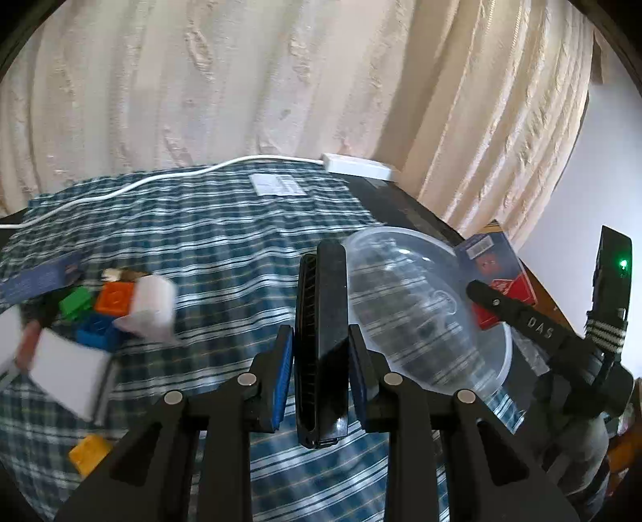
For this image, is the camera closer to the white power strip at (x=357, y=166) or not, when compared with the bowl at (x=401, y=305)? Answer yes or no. No.
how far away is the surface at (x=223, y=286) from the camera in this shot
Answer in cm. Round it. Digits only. 22
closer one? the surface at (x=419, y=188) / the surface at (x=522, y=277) surface at (x=522, y=277)
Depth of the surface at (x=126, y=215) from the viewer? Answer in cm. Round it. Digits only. 26
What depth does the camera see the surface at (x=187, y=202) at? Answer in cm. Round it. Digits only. 31
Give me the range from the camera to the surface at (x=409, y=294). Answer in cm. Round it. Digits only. 27
